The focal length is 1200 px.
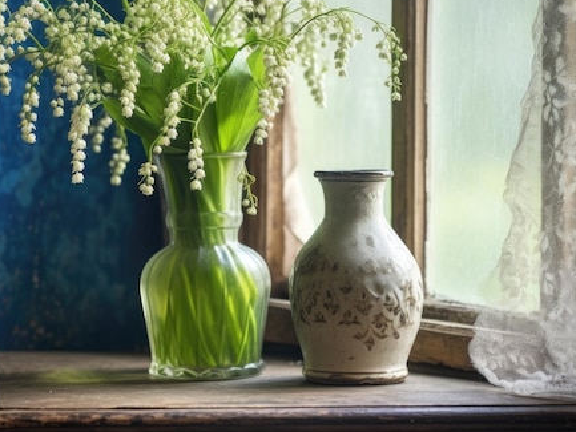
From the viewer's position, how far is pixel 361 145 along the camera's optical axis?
7.06ft

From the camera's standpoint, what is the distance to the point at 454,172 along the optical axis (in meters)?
1.98

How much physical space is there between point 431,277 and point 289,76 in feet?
1.41

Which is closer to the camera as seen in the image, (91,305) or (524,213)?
(524,213)

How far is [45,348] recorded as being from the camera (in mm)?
2300

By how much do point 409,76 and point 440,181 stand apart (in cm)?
19

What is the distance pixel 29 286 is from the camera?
2293mm

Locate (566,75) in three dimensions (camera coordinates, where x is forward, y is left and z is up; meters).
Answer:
(1.51, -0.35, 0.18)

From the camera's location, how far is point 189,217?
186 cm

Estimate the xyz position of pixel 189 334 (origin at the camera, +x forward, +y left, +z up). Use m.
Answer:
(1.85, 0.15, -0.18)

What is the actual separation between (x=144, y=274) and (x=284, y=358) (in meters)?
0.38

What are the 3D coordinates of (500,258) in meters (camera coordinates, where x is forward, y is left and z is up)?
(1.61, -0.29, -0.06)

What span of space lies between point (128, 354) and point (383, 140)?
0.63 m

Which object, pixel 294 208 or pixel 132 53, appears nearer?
pixel 132 53

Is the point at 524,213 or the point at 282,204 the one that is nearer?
the point at 524,213

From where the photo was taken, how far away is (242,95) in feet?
6.09

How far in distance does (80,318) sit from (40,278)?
0.36 ft

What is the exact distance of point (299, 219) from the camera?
225 cm

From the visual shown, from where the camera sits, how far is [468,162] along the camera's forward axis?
1.94 m

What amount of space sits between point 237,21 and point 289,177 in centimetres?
35

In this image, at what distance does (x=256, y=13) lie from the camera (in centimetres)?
223
